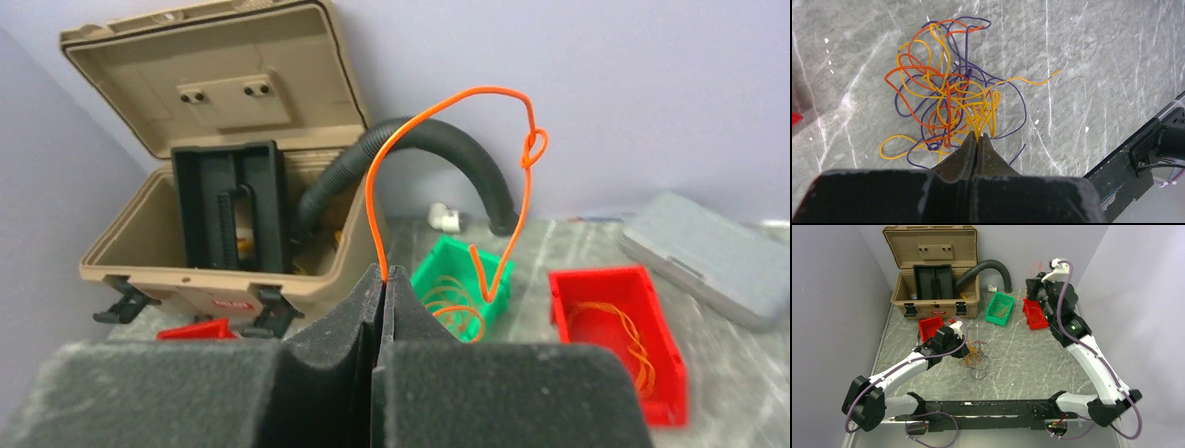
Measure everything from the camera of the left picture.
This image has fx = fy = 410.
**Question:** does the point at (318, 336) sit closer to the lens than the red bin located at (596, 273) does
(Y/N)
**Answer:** Y

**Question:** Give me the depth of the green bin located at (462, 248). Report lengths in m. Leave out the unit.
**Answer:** 0.591

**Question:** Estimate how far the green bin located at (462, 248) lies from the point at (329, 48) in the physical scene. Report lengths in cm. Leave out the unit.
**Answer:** 33.4

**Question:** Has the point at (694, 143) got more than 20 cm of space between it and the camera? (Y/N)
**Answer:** Y

